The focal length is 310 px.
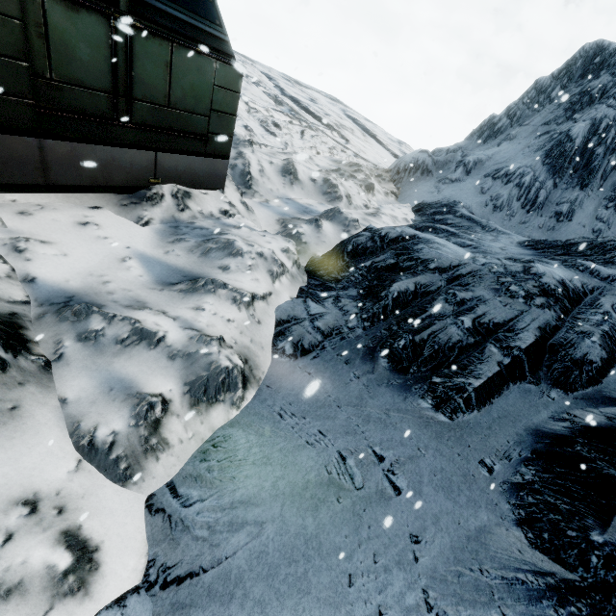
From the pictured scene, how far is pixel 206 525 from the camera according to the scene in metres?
2.87

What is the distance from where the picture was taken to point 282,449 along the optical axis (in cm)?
354

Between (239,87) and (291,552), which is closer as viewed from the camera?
(291,552)

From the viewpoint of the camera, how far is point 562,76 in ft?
58.9

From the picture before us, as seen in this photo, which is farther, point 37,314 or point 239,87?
point 239,87

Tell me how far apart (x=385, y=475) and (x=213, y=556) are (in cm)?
187

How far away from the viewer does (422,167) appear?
17891mm

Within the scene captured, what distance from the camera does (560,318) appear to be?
5449mm

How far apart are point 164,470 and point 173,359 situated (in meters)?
1.15

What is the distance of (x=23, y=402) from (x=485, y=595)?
4.55 metres

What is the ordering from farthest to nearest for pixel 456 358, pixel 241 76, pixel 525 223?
pixel 525 223
pixel 241 76
pixel 456 358

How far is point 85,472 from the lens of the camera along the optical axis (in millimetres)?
2830

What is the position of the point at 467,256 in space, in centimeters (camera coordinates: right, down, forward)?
(358, -116, 693)

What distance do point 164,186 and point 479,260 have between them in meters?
6.93

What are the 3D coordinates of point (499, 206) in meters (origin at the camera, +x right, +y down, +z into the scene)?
(9.89, -5.26, 15.95)

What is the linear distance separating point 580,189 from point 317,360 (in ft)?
58.5

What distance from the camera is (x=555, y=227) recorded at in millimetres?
15086

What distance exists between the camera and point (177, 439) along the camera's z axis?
3320 mm

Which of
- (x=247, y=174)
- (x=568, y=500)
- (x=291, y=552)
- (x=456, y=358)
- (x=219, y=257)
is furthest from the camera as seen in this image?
(x=247, y=174)

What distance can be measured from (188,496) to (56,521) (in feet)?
3.36

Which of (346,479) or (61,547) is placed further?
(346,479)

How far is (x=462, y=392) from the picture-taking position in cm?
418

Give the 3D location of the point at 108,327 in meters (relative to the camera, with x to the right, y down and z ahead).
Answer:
(-2.29, 0.23, 3.53)
